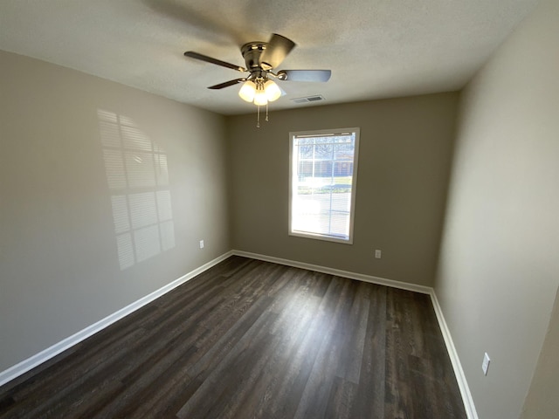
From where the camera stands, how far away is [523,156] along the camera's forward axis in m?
1.13

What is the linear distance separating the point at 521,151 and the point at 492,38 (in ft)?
2.68

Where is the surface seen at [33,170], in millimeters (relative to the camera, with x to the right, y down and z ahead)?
(-1889, -299, 1712)

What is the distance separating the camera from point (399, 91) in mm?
2418

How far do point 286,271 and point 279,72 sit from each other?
107 inches

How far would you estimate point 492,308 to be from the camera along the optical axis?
131 centimetres

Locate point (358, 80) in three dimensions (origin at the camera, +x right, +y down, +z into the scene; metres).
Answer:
(0.76, -1.23, 2.13)

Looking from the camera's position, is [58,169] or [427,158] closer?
[58,169]

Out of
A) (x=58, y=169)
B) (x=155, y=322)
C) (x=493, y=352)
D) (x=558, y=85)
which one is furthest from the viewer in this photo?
(x=155, y=322)

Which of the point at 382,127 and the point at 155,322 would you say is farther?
the point at 382,127

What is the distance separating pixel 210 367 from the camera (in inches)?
70.6

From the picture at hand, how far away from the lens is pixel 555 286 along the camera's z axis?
0.84 metres

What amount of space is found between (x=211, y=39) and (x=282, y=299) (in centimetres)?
258

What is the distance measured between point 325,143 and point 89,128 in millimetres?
2629

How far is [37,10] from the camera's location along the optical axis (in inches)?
46.1

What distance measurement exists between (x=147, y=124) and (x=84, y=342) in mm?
2245

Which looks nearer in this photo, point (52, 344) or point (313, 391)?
point (313, 391)

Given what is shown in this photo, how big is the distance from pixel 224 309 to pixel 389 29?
9.23ft

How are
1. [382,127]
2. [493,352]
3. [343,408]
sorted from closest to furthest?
[493,352]
[343,408]
[382,127]

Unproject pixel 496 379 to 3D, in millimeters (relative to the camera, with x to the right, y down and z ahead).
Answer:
(1159, 907, 1189)

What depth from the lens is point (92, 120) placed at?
6.64 ft

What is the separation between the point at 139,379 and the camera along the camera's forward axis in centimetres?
169

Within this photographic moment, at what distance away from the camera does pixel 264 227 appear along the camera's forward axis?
3.75m
